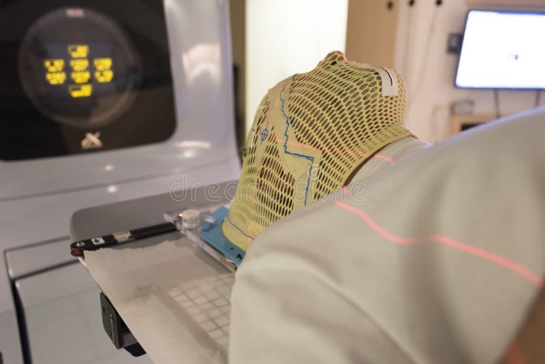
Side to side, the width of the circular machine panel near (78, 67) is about 0.31 m.
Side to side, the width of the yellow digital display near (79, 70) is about 0.17 m.
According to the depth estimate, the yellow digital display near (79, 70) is 1.47 m from the camera.
